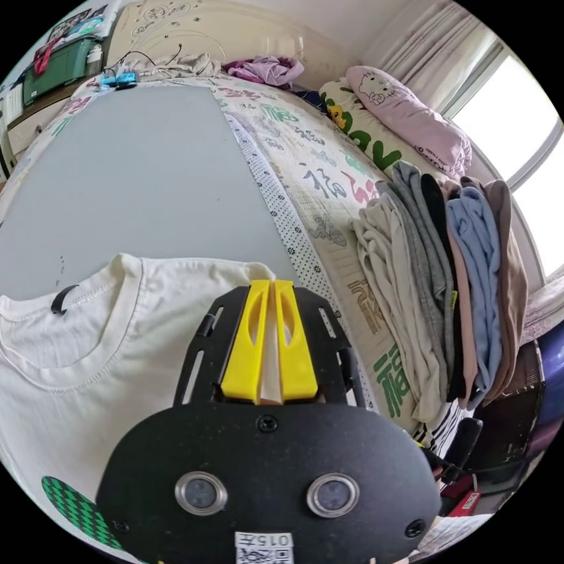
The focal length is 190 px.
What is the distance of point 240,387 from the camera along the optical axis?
61 mm

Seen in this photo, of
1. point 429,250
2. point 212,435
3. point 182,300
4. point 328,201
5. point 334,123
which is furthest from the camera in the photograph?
point 334,123

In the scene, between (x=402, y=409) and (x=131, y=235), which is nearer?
(x=131, y=235)

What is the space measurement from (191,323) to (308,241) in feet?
0.648

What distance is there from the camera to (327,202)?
35.0 cm

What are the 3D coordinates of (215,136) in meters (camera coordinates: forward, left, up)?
(0.308, 0.138, 0.310)

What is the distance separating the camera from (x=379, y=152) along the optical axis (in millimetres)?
700

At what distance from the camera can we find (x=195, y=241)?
194 millimetres

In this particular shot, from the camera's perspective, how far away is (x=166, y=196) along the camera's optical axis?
7.99 inches

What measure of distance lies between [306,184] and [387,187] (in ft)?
0.525

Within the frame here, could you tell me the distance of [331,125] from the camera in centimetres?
76.6

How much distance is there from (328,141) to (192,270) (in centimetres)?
73.0

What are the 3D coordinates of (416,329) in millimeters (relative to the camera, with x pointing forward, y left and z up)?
(263, -227, -80)

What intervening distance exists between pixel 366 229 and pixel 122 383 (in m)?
0.402

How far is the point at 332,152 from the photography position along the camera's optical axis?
0.529 m

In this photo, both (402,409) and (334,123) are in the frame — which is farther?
(334,123)

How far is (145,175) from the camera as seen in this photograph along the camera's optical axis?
0.661 ft

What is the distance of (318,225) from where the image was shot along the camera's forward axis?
0.997 feet

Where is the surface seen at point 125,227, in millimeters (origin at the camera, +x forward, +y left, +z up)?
(163, 181, 62)

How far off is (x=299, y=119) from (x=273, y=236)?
706mm

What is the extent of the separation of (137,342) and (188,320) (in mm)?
52

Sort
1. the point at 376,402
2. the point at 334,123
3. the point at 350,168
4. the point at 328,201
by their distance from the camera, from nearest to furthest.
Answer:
the point at 376,402, the point at 328,201, the point at 350,168, the point at 334,123

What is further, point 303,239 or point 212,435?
point 303,239
